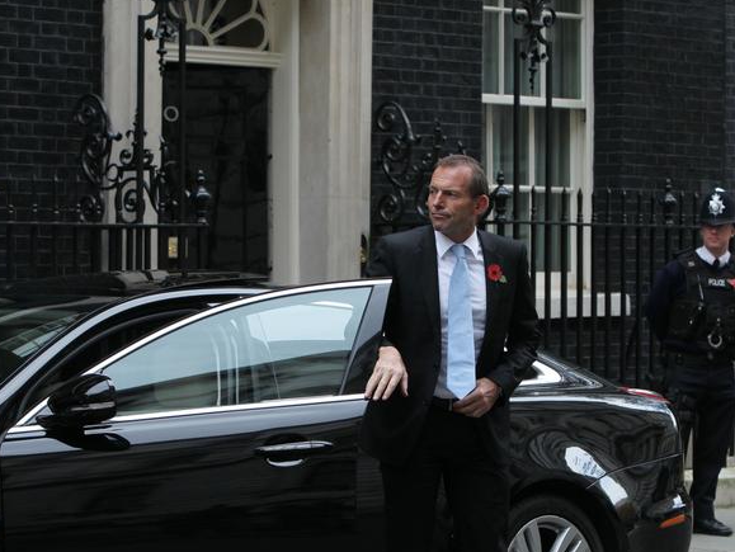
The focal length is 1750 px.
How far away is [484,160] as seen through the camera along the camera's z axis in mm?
13242

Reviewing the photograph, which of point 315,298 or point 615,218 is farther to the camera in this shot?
point 615,218

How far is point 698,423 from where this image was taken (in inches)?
394

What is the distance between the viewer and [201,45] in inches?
471

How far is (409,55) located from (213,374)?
21.8 feet

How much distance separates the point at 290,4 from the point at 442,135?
1.45 meters

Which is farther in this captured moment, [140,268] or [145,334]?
[140,268]

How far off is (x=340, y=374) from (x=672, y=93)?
8124 mm

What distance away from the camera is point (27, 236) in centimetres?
1054

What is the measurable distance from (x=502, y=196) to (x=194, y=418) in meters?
4.77

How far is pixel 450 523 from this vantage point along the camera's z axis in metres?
6.41

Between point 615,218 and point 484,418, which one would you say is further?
point 615,218

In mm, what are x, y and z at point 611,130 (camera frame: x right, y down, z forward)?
(1903, -1140, 13678)

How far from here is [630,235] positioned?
44.7 ft

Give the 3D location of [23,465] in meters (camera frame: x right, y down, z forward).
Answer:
(-1.10, 0.61, 5.61)

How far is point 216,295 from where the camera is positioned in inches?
252

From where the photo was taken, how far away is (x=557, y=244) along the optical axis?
13618mm

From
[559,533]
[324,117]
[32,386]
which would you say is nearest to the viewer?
[32,386]

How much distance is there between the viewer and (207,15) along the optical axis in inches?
472

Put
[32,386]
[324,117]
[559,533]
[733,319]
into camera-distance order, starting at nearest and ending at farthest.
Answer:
[32,386] < [559,533] < [733,319] < [324,117]

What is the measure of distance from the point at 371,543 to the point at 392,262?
40.6 inches

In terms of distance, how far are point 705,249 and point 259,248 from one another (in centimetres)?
370

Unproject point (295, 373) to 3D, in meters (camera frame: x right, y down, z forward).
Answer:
(-0.26, 0.35, 6.31)
